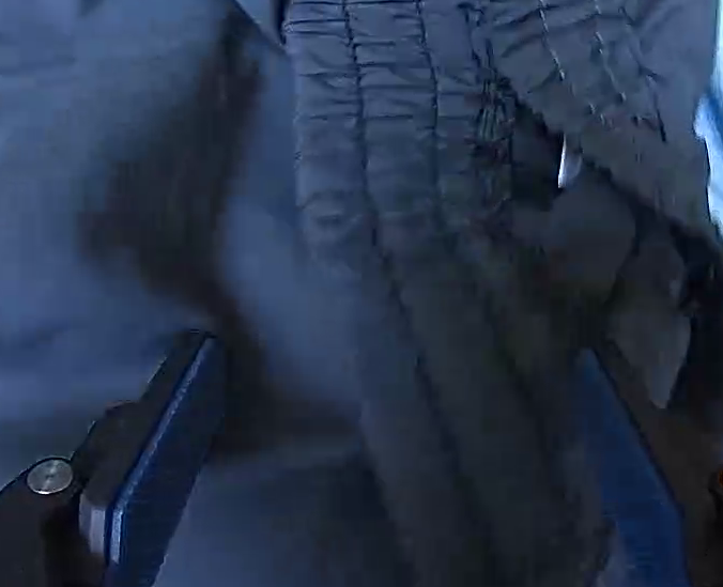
the depth at the spot at pixel x=628, y=436? Round it. Answer: 9 centimeters or so.
how far away is the spot at pixel x=87, y=326 from the camera in this shot
Round it. Answer: About 11 centimeters from the camera.
Can you tell how far the spot at pixel x=31, y=408 is from the camera? Round it. Answer: Its depth is about 11 centimeters.
